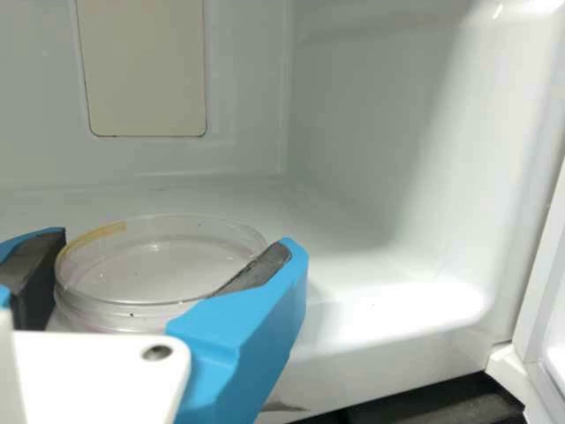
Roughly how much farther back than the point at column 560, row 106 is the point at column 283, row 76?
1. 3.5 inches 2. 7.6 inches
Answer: 2
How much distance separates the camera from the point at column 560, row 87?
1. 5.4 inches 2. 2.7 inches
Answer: 1
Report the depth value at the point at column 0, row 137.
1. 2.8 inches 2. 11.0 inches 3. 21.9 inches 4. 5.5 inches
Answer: 2
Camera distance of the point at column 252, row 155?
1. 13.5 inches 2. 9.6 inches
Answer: 1
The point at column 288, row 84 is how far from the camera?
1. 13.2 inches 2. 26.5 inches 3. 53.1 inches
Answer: 1
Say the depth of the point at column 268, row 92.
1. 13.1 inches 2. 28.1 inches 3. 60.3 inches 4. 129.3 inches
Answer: 1
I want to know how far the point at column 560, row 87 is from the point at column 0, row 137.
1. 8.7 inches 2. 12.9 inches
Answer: 2
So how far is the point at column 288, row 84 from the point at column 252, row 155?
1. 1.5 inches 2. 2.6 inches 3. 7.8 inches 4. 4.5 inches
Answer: 2
